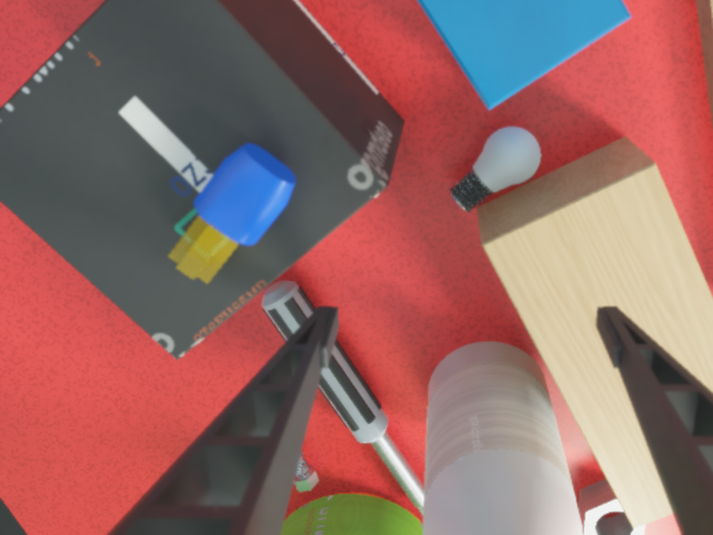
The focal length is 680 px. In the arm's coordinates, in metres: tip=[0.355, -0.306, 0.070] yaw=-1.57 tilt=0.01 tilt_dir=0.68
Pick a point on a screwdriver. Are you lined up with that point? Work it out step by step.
Screwdriver: at (344, 387)
Going straight down, the gripper lands at: (460, 212)
Gap right in the picture ≈ -0.045 m
Gap up in the picture ≈ -0.067 m
Picture right, in the arm's axes = (cos(yaw), sin(yaw)) = (cos(-1.57), sin(-1.57)) = (0.001, -1.000)
Picture up, in the arm's axes = (-sin(yaw), cos(yaw)) = (1.000, 0.001)
Move = gap right · picture right + gap up · picture up = -0.045 · (0.001, -1.000) + (-0.067) · (1.000, 0.001) = (-0.067, 0.045) m
New position = tip + move = (0.355, -0.306) + (-0.067, 0.045) = (0.288, -0.261) m
Length of the move = √((-0.067)² + 0.045²) = 0.081 m
Lined up (within 0.02 m)? 0.081 ≥ 0.02, so no
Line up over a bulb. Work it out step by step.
Bulb: at (498, 166)
Going straight down, the gripper lands at: (460, 212)
Gap right in the picture ≈ 0.012 m
Gap up in the picture ≈ 0.023 m
Picture right, in the arm's axes = (cos(yaw), sin(yaw)) = (cos(-1.57), sin(-1.57)) = (0.001, -1.000)
Picture up, in the arm's axes = (-sin(yaw), cos(yaw)) = (1.000, 0.001)
Move = gap right · picture right + gap up · picture up = 0.012 · (0.001, -1.000) + 0.023 · (1.000, 0.001) = (0.023, -0.012) m
New position = tip + move = (0.355, -0.306) + (0.023, -0.012) = (0.378, -0.318) m
Length of the move = √(0.023² + (-0.012)²) = 0.026 m
Lined up already (within 0.02 m)? 0.026 ≥ 0.02, so no
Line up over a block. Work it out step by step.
Block: at (630, 264)
Going straight down, the gripper lands at: (460, 212)
Gap right in the picture ≈ 0.054 m
Gap up in the picture ≈ -0.005 m
Picture right, in the arm's axes = (cos(yaw), sin(yaw)) = (cos(-1.57), sin(-1.57)) = (0.001, -1.000)
Picture up, in the arm's axes = (-sin(yaw), cos(yaw)) = (1.000, 0.001)
Move = gap right · picture right + gap up · picture up = 0.054 · (0.001, -1.000) + (-0.005) · (1.000, 0.001) = (-0.005, -0.054) m
New position = tip + move = (0.355, -0.306) + (-0.005, -0.054) = (0.350, -0.360) m
Length of the move = √((-0.005)² + (-0.054)²) = 0.054 m
Lined up already (within 0.02 m)? 0.054 ≥ 0.02, so no
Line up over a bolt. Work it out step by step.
Bolt: at (305, 475)
Going straight down, the gripper lands at: (460, 212)
Gap right in the picture ≈ -0.066 m
Gap up in the picture ≈ -0.116 m
Picture right, in the arm's axes = (cos(yaw), sin(yaw)) = (cos(-1.57), sin(-1.57)) = (0.001, -1.000)
Picture up, in the arm's axes = (-sin(yaw), cos(yaw)) = (1.000, 0.001)
Move = gap right · picture right + gap up · picture up = -0.066 · (0.001, -1.000) + (-0.116) · (1.000, 0.001) = (-0.116, 0.066) m
New position = tip + move = (0.355, -0.306) + (-0.116, 0.066) = (0.239, -0.240) m
Length of the move = √((-0.116)² + 0.066²) = 0.133 m
Lined up already (within 0.02 m)? 0.133 ≥ 0.02, so no
